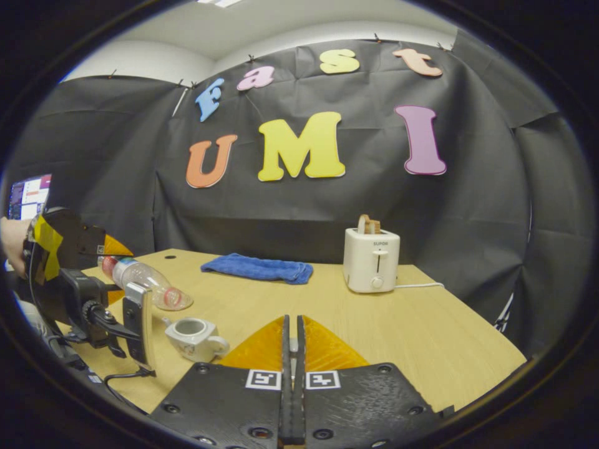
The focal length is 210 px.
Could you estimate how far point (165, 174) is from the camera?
0.94 meters

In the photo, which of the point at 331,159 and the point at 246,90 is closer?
the point at 331,159

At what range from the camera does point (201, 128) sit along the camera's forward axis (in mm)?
910

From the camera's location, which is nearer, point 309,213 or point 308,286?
point 308,286

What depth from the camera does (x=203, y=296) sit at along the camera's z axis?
0.41 metres

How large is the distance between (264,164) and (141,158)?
0.85 meters

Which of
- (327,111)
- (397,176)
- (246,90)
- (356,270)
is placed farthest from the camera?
(246,90)

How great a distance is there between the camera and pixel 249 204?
78.8cm

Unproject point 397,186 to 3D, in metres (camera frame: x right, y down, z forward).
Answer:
(0.323, -0.142, 0.585)

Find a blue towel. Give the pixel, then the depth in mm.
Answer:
(259, 269), 605 mm

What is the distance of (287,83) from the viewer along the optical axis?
2.399 feet

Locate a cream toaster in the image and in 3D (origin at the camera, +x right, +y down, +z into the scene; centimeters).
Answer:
(372,269), at (17.3, 11.9, 43.7)

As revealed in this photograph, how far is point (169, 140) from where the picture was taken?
987 mm

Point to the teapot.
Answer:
(193,337)

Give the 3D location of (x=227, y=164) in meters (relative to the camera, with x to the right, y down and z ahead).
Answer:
(-0.329, -0.312, 0.831)

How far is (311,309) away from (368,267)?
0.17 m

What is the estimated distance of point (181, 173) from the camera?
91.8 cm

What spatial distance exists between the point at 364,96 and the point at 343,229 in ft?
2.00

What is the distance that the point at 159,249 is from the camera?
961mm

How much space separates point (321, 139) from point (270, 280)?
584 millimetres
